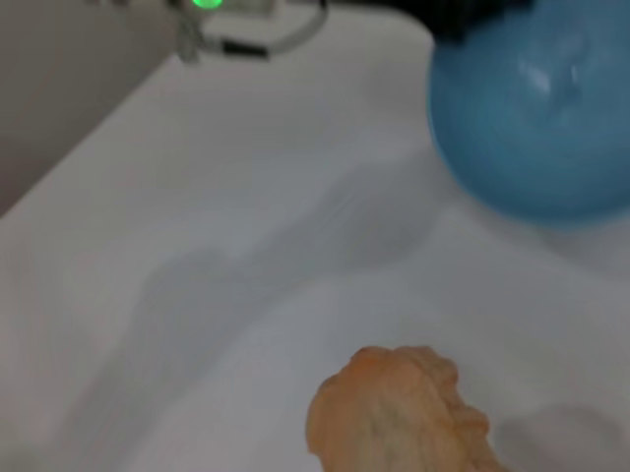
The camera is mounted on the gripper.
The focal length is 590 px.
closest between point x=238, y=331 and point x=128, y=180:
Point x=238, y=331
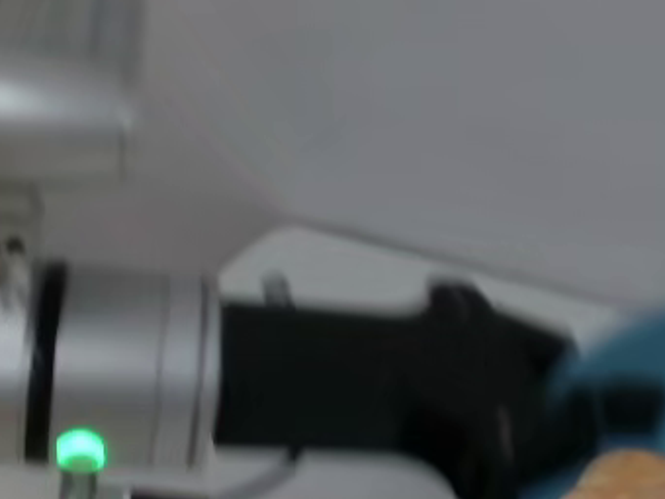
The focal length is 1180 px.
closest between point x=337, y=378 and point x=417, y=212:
Point x=337, y=378
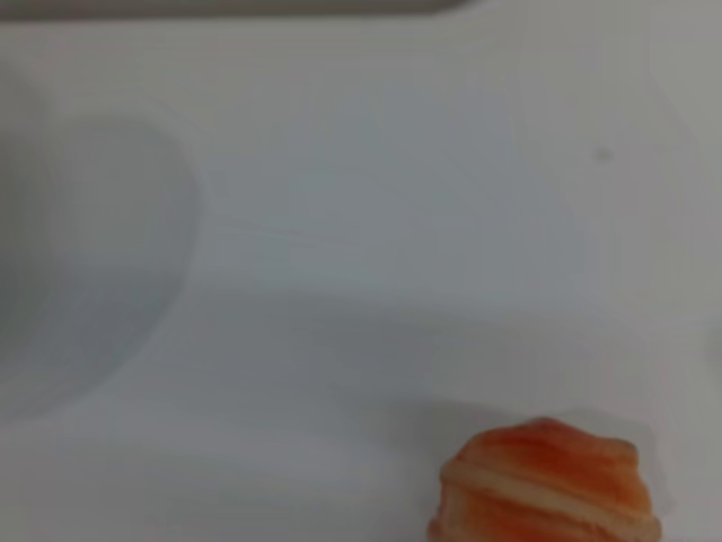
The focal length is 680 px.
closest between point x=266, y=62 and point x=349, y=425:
Point x=349, y=425
